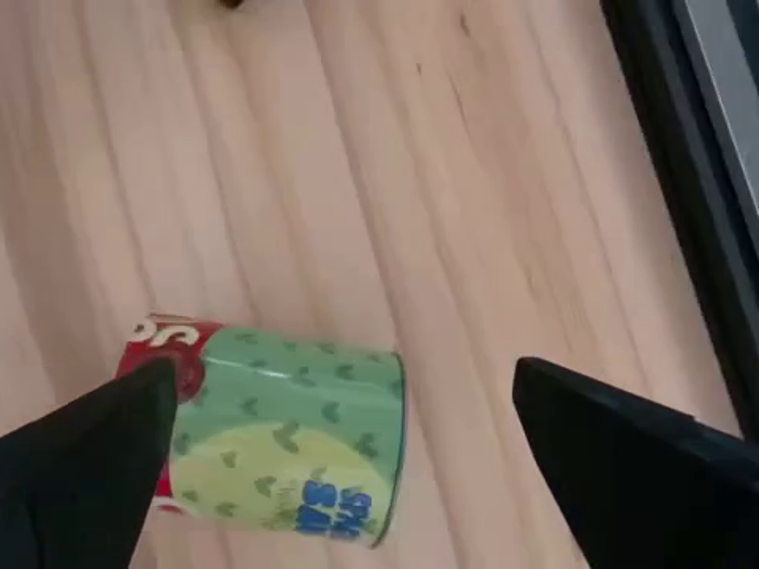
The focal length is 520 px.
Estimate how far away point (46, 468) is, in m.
0.062
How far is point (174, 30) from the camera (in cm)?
22.0
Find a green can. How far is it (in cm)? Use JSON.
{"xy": [279, 435], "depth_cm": 14.2}
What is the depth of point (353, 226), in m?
0.218
